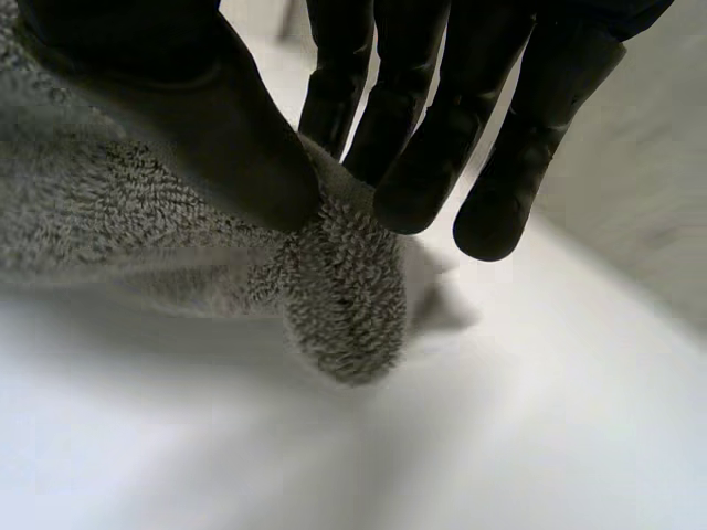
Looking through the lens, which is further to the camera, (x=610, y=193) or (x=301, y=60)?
(x=301, y=60)

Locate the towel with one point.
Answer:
[341, 297]

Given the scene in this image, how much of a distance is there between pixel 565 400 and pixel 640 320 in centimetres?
21.1

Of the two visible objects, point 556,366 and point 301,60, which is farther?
point 301,60

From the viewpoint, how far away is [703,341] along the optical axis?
0.51 m

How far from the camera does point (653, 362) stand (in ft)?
1.46

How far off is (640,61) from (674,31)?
0.04 meters

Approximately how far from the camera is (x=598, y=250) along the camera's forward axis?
0.58m

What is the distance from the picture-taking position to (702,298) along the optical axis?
0.51m

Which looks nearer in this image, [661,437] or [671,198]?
[661,437]

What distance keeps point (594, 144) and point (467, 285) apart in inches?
11.63

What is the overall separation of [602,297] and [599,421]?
0.644ft

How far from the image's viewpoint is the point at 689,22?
0.47m

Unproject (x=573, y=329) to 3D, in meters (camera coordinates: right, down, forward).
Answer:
(0.226, 0.069, 0.437)

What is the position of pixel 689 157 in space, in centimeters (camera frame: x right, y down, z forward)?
(38.9, -11.9, 49.2)

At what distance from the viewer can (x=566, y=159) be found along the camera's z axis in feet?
1.91

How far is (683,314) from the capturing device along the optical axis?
0.53 metres

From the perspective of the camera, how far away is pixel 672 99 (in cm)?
49.3
